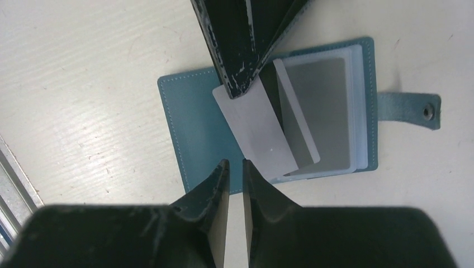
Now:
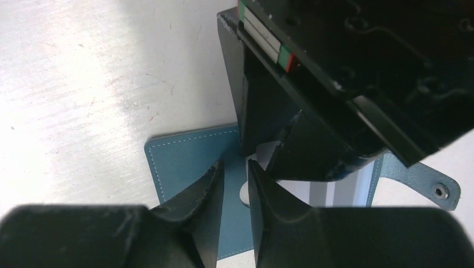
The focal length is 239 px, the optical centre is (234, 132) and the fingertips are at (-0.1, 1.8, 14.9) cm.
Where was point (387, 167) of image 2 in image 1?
[386, 109]
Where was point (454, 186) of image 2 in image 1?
[438, 101]
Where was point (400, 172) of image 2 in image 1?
[398, 110]
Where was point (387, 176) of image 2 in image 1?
[388, 119]
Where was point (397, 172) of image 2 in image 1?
[396, 111]
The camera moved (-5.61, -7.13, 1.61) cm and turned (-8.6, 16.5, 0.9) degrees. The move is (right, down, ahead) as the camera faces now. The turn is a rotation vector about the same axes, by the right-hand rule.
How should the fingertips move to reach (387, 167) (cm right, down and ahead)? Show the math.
Match in image 1: (386, 109)
Lens distortion: small
Without the rotation = (386, 109) rotated by (8.6, -16.5, -0.9) degrees = (304, 75)
Parallax in y = 75 - 167 = -92 px
Pixels from centre = 75 - 132 = -57 px
Depth = (focal length * move down - pixels from centre * move ahead) / parallax = (239 * (-7.13) - (-57) * 1.61) / (-92) = (-1704.07 - (-91.77)) / (-92) = -1612.3 / (-92) = 17.5 cm
Right of the camera ≈ 11.4 cm
Down from the camera ≈ 2.6 cm
From the fingertips = (right, down, depth) - fingertips = (11.4, 2.6, 17.5) - (-0.1, 1.8, 14.9) = (11.5, 0.8, 2.6) cm
Between the fingers? no
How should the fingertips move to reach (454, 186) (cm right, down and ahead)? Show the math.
Match in image 1: (438, 101)
Lens distortion: small
Without the rotation = (438, 101) rotated by (8.6, -16.5, -0.9) degrees = (343, 70)
Parallax in y = 70 - 186 = -116 px
Pixels from centre = 70 - 132 = -62 px
Depth = (focal length * move down - pixels from centre * move ahead) / parallax = (239 * (-7.13) - (-62) * 1.61) / (-116) = (-1704.07 - (-99.82)) / (-116) = -1604.25 / (-116) = 13.8 cm
Right of the camera ≈ 13.0 cm
Down from the camera ≈ 3.2 cm
From the fingertips = (right, down, depth) - fingertips = (13.0, 3.2, 13.8) - (-0.1, 1.8, 14.9) = (13.1, 1.4, -1.1) cm
Between the fingers? no
